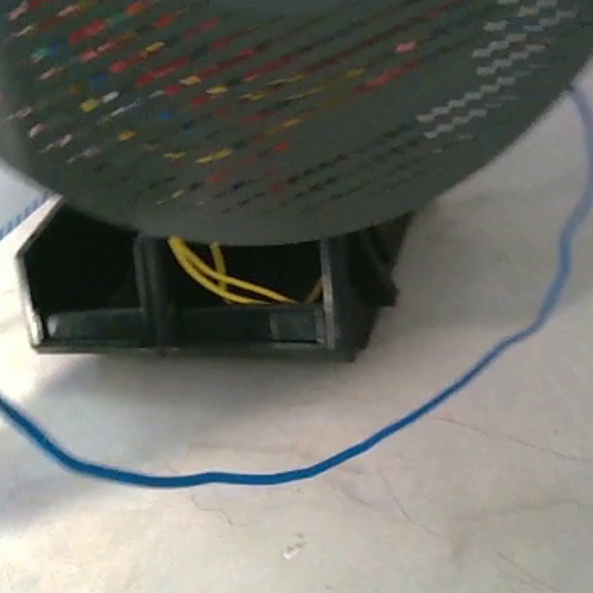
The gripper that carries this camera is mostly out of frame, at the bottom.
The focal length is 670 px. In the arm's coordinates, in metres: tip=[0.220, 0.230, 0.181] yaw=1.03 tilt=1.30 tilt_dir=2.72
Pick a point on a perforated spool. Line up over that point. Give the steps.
Perforated spool: pixel (304, 105)
Going straight down, the gripper lands: below the picture
Offset right in the picture ≈ 0.015 m
Offset up in the picture ≈ 0.106 m
Picture right, in the arm's axes = (cos(yaw), sin(yaw)) = (cos(1.03), sin(1.03)) = (0.515, 0.857)
Picture up, in the arm's axes = (-sin(yaw), cos(yaw)) = (-0.857, 0.515)
Move = offset right · picture right + offset up · picture up = 0.015 · (0.515, 0.857) + 0.106 · (-0.857, 0.515) = (-0.083, 0.067) m
Target = tip + move = (0.220, 0.230) + (-0.083, 0.067) = (0.137, 0.297) m
Distance to move = √((-0.083)² + 0.067²) = 0.107 m
Already lined up (within 0.02 m)? 0.107 ≥ 0.02, so no
